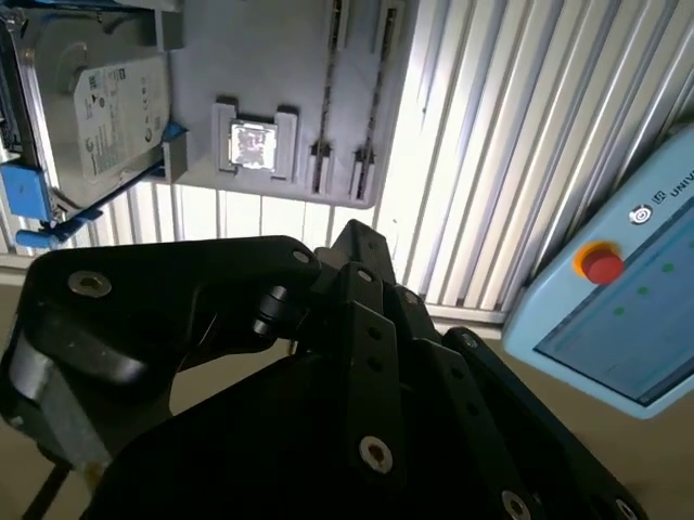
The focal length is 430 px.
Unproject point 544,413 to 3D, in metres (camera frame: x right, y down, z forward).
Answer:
(0.045, 0.035, 0.097)

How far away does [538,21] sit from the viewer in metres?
0.307

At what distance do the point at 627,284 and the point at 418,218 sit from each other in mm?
199

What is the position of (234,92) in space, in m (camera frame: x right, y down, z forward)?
(-0.085, -0.127, 0.325)

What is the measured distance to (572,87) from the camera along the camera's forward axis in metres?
0.330

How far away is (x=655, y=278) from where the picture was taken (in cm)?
38.1

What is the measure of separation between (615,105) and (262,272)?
0.357 metres

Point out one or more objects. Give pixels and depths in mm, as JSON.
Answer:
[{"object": "pale-blue control tablet", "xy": [607, 326], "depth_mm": 410}, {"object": "red button", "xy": [601, 264], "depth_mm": 350}]

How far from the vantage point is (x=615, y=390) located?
45.3 cm

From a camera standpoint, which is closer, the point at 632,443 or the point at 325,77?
the point at 325,77

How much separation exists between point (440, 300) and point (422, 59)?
0.226m

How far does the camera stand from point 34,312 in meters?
0.066

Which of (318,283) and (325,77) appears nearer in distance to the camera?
(318,283)

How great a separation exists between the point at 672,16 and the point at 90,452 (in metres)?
0.418

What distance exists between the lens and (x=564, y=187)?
1.223ft

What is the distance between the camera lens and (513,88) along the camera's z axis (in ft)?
1.085

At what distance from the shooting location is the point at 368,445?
6.3 cm

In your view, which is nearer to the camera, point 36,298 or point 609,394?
point 36,298
